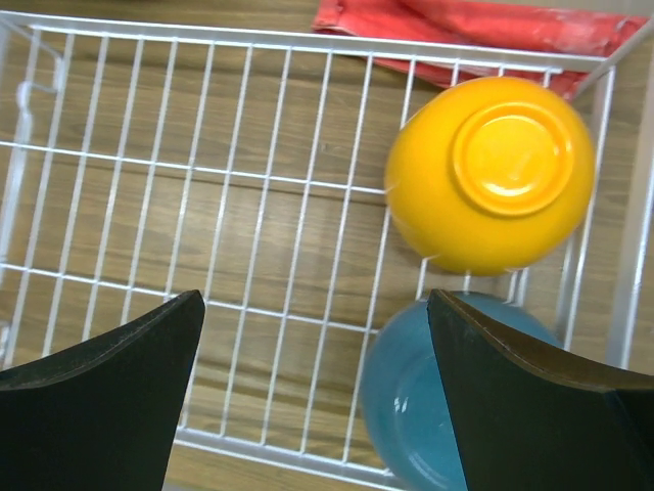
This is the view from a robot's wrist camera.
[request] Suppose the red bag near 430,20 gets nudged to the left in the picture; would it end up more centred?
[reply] Yes
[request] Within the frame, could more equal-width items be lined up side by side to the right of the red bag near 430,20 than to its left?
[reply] No
